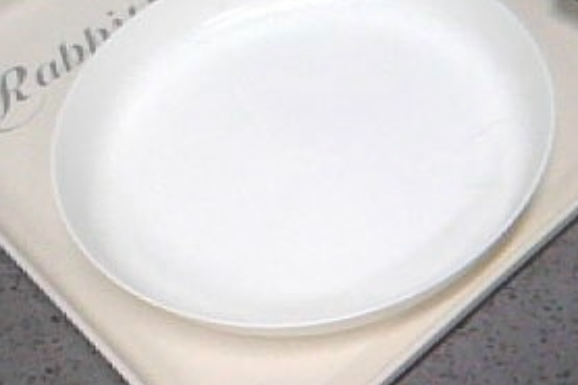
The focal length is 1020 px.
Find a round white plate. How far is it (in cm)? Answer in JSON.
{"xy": [317, 132], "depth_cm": 38.7}
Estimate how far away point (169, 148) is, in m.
0.391
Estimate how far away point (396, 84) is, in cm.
39.6
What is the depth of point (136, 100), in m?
0.403
